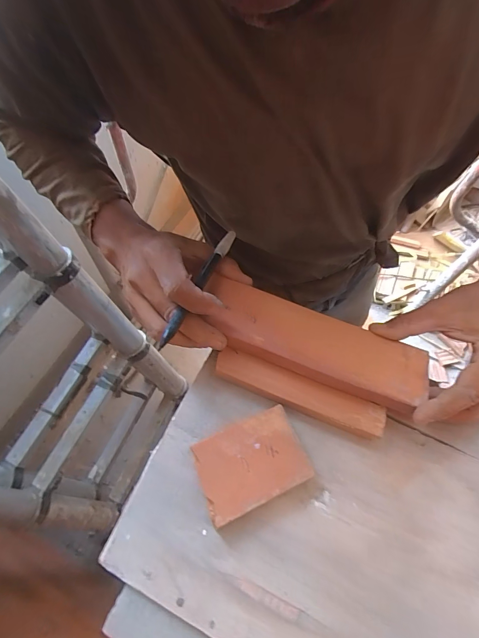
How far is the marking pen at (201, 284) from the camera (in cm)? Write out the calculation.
Edges: (233, 231), (158, 348)
Physical span across the view ≈ 12.1 cm
Apparent span = √((233 − 158)² + (348 − 231)²) = 139 px
Focal length ≈ 340 px
Depth = focal length × physical span ÷ apparent span = 340 × 12.1 ÷ 139 = 29.6 cm
